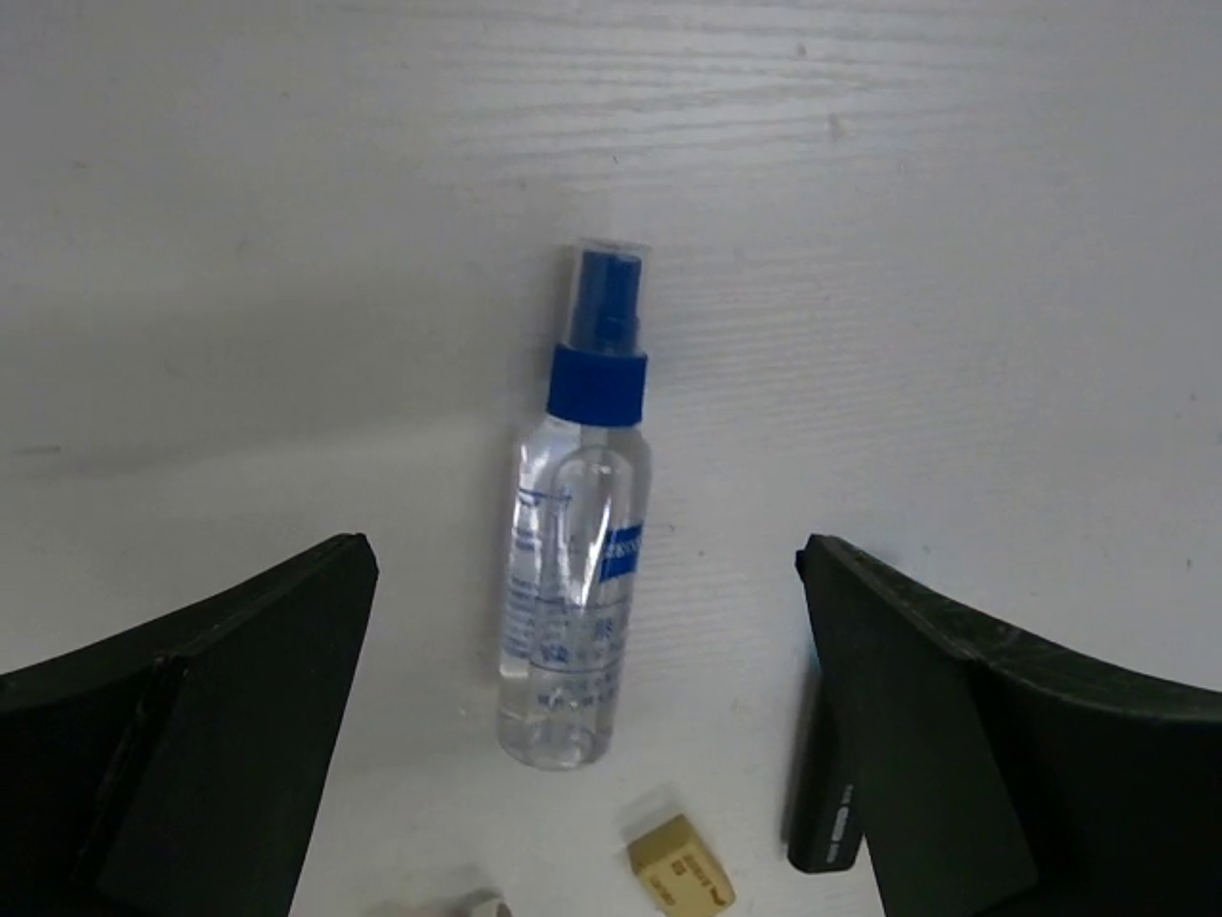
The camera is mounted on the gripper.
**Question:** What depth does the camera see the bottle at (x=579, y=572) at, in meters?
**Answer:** 0.176 meters

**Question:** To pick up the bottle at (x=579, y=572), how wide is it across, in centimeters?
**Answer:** 3.2 centimeters

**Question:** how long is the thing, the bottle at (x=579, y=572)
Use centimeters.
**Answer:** 13.1 centimeters

